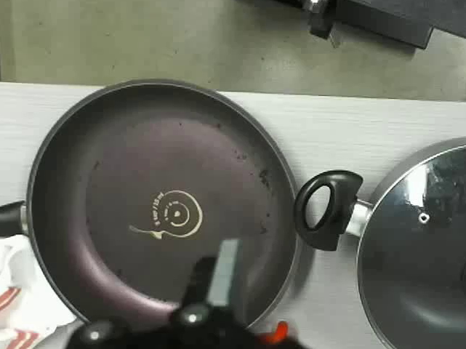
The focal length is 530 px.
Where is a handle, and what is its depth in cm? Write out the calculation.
Pixel: (342, 182)
Opposite edges: (311, 245), (335, 170)
Span in pixels = sqrt((335 - 311)^2 + (245 - 170)^2) = 79 px
Actual span: about 8.0 cm
Distance from the camera = focal length * actual span / span in pixels = 530 * 8.0 / 79 = 53.7 cm
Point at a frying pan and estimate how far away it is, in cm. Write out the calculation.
Pixel: (161, 178)
Opposite edges: (57, 292), (130, 81)
Span in pixels = sqrt((130 - 57)^2 + (292 - 81)^2) = 223 px
Actual span: about 25.1 cm
Distance from the camera = focal length * actual span / span in pixels = 530 * 25.1 / 223 = 59.7 cm
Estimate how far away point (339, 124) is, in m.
0.597
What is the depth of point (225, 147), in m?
0.616
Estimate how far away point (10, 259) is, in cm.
65.3
